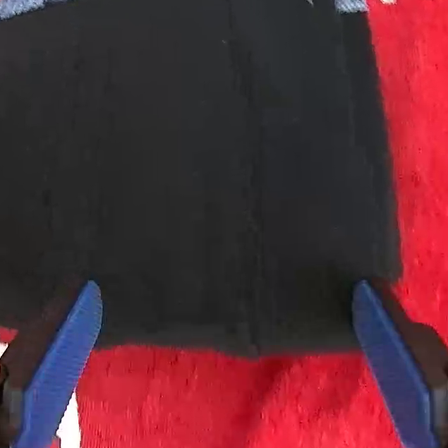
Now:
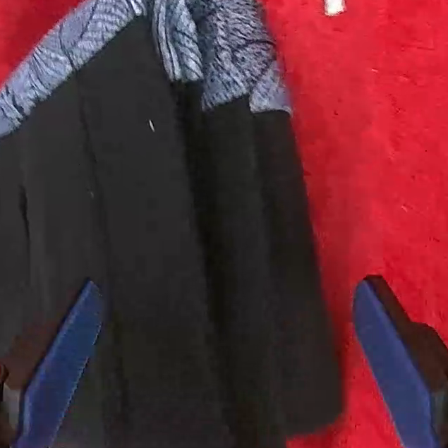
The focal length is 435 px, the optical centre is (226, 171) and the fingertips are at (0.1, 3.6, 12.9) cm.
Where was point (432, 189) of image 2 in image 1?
out of view
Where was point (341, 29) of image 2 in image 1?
[392, 12]
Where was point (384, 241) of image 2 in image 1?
[423, 152]
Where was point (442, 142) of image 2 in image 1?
out of view
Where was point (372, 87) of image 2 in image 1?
[416, 54]
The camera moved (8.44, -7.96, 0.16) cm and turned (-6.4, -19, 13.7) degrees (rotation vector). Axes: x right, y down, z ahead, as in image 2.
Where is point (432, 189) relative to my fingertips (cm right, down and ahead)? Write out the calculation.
Same point in image 1: out of view, so can't triangulate
Estimated depth ≈ 13.5 cm
Right of the camera ≈ 7.0 cm
Down from the camera ≈ 0.6 cm
From the fingertips = (right, down, depth) - fingertips = (7.0, 0.6, 13.5) - (0.1, 3.6, 12.9) = (6.9, -3.0, 0.6) cm
Between the fingers? no
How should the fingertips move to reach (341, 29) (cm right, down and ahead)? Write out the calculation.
Same point in image 1: (392, 12)
Lens distortion: too large to triangulate
Estimated depth ≈ 16.7 cm
Right of the camera ≈ 4.7 cm
Down from the camera ≈ -5.8 cm
From the fingertips = (right, down, depth) - fingertips = (4.7, -5.8, 16.7) - (0.1, 3.6, 12.9) = (4.6, -9.4, 3.8) cm
Between the fingers? no
